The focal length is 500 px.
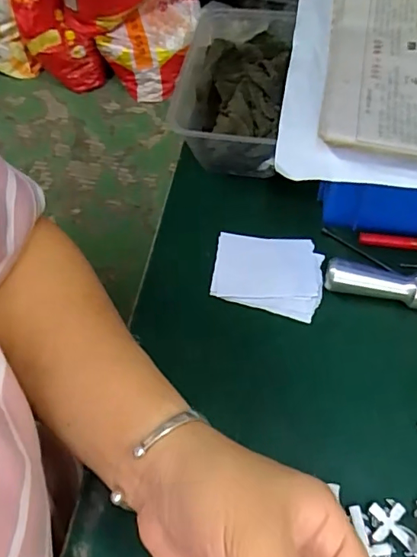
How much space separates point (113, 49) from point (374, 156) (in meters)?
1.651

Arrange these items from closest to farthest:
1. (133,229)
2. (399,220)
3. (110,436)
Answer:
(110,436), (399,220), (133,229)

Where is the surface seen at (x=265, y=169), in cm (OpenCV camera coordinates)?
(4.8, -9.1, 41.2)

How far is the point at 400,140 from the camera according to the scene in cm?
29.3

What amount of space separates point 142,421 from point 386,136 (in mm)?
212

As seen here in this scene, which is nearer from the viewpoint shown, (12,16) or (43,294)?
(43,294)

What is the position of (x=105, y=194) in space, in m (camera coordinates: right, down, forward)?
(-0.302, -0.245, 1.454)

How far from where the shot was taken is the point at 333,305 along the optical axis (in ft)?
1.182

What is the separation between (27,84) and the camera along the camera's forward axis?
1834 millimetres

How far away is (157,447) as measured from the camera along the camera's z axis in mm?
223

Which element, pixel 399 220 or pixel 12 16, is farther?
pixel 12 16

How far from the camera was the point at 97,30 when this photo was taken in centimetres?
169.8

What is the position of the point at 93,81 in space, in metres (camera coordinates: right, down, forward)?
(-0.408, -0.698, 1.747)

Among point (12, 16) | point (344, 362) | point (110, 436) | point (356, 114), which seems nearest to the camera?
point (110, 436)

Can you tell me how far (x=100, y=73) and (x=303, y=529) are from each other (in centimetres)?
178.6

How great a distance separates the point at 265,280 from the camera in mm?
368

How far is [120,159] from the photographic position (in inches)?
59.99

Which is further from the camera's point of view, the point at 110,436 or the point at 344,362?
the point at 344,362

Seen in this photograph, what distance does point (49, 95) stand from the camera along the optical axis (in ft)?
5.780

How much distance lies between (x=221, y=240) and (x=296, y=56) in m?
0.146

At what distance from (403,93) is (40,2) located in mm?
1818

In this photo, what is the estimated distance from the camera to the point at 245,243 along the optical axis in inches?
15.32

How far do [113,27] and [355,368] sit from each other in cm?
165.9
